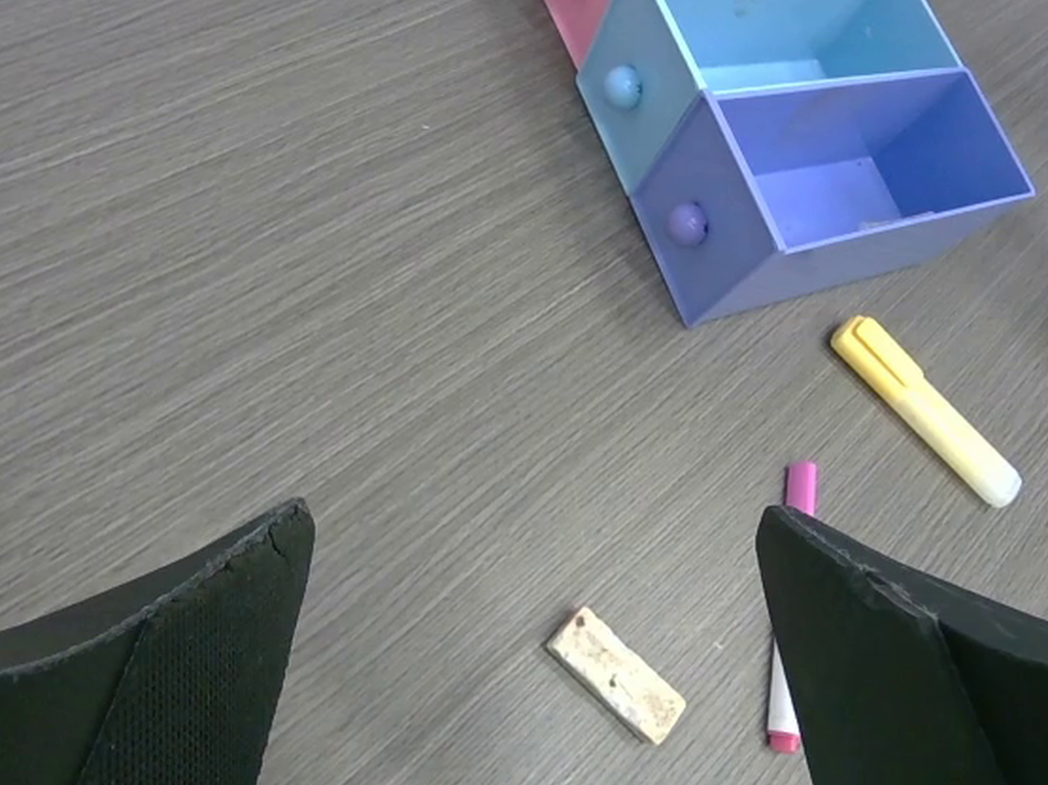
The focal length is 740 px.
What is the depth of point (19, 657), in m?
0.07
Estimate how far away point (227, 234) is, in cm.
29.8
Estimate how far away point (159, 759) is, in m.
0.09
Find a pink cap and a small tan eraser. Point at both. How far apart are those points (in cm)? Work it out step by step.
Pink cap: at (780, 742), depth ≈ 28.7 cm
Small tan eraser: at (608, 668), depth ≈ 27.3 cm
Offset across the image ≈ 7.6 cm
Depth offset = 28.7 − 27.3 = 1.4 cm
Total distance = √(offset across the image² + depth offset²) = √(7.6² + 1.4²) = 7.7 cm
